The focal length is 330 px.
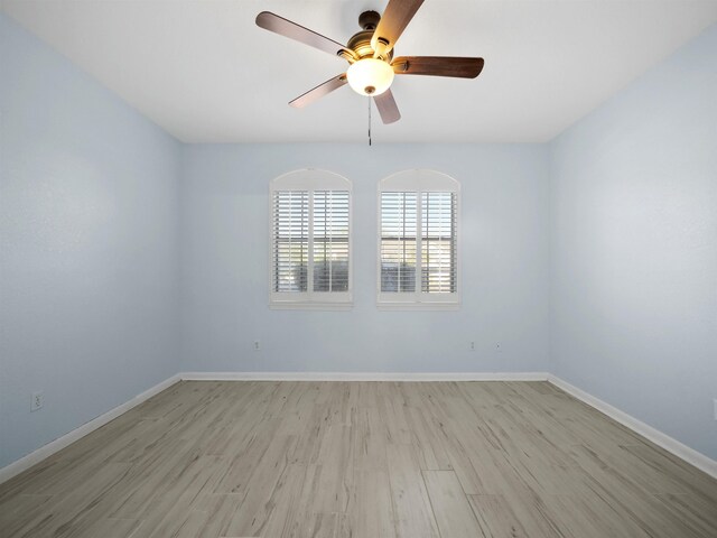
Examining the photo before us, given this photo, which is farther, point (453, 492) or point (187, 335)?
point (187, 335)

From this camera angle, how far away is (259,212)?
3992 millimetres

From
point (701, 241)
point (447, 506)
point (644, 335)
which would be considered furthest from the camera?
point (644, 335)

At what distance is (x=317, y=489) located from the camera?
6.39ft

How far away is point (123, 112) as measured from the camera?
3.03 metres

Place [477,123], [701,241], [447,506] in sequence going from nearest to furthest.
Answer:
[447,506] < [701,241] < [477,123]

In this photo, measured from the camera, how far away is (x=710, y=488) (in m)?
1.96

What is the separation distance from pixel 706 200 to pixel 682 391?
1316 mm

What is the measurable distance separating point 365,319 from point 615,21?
324cm

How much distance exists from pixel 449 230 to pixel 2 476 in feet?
13.7

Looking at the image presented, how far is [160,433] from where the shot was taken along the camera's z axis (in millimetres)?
2635

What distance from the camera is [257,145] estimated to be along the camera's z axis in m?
4.02

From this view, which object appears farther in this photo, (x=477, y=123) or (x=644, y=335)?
(x=477, y=123)

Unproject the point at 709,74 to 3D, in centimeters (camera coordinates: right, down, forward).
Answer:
(228, -126, 214)

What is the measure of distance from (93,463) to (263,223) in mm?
2645

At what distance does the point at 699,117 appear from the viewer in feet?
7.22

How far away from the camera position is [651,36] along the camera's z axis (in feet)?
7.18

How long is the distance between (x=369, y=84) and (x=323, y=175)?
225cm

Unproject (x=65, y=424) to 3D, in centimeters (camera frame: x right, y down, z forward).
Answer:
(-215, 114, 242)

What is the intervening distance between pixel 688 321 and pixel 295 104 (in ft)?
10.2

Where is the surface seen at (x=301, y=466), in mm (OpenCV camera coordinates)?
(-373, 1303, 2168)

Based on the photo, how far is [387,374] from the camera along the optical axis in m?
3.90

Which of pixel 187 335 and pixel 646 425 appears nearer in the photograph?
pixel 646 425
